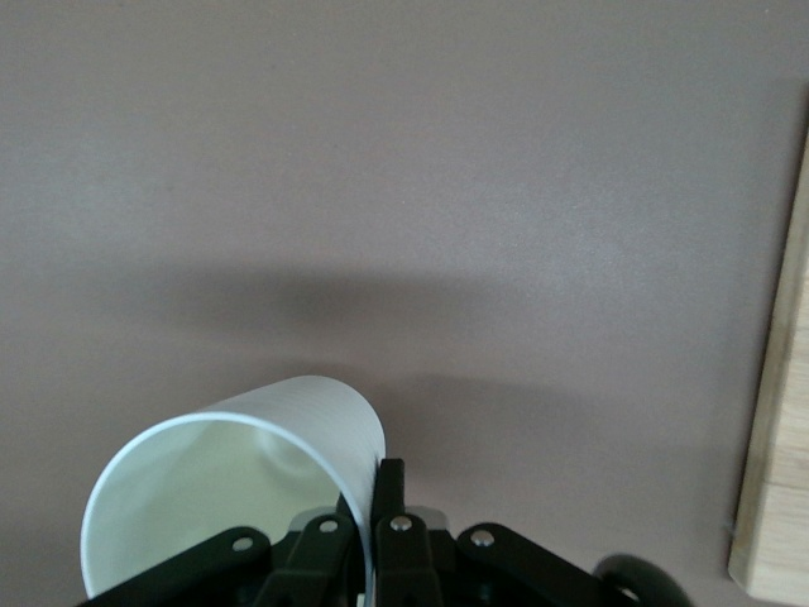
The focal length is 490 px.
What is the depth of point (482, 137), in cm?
22.7
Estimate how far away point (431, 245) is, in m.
0.232
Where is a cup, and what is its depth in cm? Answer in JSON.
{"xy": [271, 454], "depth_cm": 20.2}
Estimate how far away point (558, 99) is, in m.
0.223
